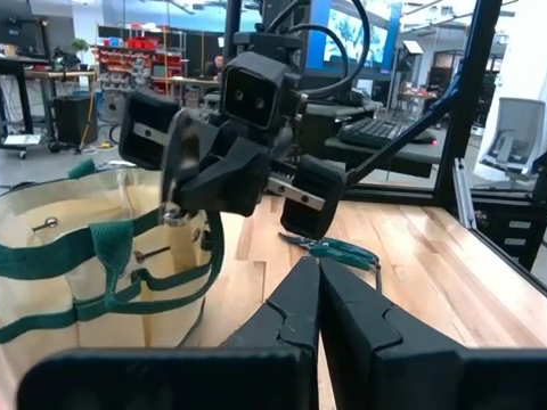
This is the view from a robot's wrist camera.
pixel x=274, y=111 camera depth:
0.264 m
pixel x=88, y=142 z-depth:
3.544 m
deeper of pixel x=377, y=156 and pixel x=519, y=27:
pixel x=519, y=27
straight-line distance pixel x=519, y=27 to pixel x=373, y=301:
3.821 m
pixel x=373, y=301 observed depth:
0.075 m
pixel x=383, y=316 depth value:
0.068 m
pixel x=441, y=182 distance from viewpoint:
0.716 m
